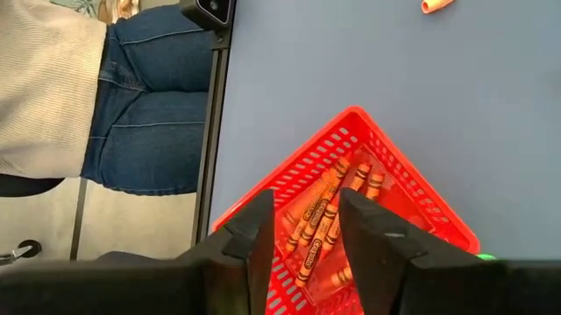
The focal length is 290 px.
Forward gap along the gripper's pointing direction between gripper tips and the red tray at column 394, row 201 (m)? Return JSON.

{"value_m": 0.101}

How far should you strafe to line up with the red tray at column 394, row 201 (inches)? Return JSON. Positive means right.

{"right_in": 3.2}

